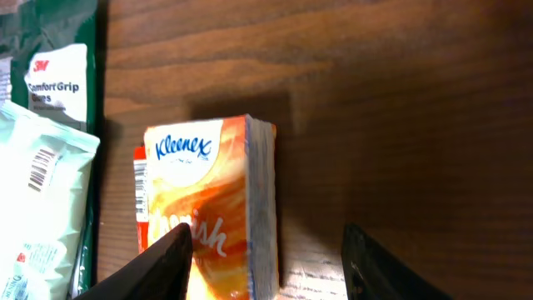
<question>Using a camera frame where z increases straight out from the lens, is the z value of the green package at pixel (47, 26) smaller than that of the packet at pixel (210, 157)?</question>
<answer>no</answer>
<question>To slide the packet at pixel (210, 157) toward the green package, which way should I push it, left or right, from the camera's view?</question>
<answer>left</answer>
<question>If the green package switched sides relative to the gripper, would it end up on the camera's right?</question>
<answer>yes</answer>
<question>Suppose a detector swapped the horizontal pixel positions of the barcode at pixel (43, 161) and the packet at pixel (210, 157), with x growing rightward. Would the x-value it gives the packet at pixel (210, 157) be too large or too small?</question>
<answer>too small</answer>
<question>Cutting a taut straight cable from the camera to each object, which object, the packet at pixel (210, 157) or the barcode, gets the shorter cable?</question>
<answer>the packet</answer>
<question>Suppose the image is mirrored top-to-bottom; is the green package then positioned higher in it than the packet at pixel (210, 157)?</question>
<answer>no</answer>
